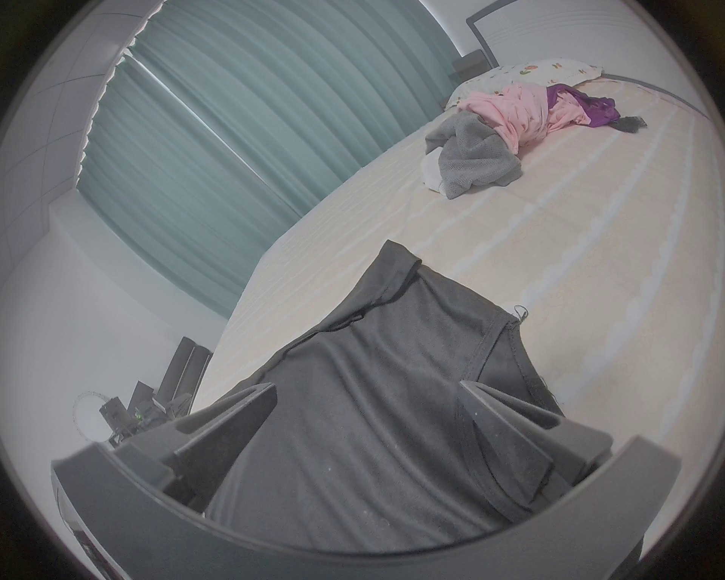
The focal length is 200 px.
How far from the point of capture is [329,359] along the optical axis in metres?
0.234

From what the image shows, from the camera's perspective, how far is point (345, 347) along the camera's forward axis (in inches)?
9.11

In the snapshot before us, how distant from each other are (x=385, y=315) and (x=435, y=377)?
9.1 cm

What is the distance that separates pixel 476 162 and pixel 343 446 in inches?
15.92

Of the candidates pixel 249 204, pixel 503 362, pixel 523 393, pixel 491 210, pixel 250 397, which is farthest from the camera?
pixel 249 204

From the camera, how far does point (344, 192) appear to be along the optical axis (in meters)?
0.838

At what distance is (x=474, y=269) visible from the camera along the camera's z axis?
0.621 ft

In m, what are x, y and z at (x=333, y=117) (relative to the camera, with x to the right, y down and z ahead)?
(-0.185, -1.125, 1.014)

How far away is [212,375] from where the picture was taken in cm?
54.7

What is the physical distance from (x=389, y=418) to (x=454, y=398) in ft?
0.188

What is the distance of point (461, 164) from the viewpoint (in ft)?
0.844

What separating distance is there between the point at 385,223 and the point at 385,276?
7.35 inches

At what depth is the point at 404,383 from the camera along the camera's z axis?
0.162 m

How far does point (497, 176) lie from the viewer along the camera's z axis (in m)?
0.218

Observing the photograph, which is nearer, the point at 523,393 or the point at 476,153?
the point at 523,393

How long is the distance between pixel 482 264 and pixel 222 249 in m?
2.021

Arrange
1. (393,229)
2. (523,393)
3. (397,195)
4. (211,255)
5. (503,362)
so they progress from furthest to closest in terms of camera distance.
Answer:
(211,255) → (397,195) → (393,229) → (503,362) → (523,393)

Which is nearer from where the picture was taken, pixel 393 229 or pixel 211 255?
pixel 393 229

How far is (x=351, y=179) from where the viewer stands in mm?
961

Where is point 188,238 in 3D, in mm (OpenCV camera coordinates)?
(-1651, -484, 1436)

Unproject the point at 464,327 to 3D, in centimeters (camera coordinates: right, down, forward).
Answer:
(9.1, 3.3, 15.9)

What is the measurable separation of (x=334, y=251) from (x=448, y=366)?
1.186ft

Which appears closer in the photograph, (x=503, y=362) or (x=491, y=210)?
(x=503, y=362)
